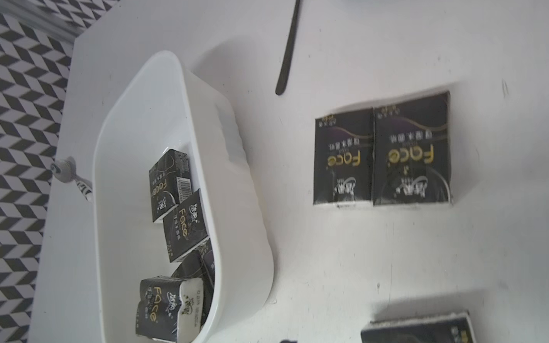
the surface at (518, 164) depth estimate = 0.123m
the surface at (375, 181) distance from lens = 0.150m
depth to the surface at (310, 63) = 0.231m
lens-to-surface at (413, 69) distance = 0.172m
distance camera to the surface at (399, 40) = 0.183m
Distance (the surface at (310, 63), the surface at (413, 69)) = 0.089m
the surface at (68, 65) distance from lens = 0.717m
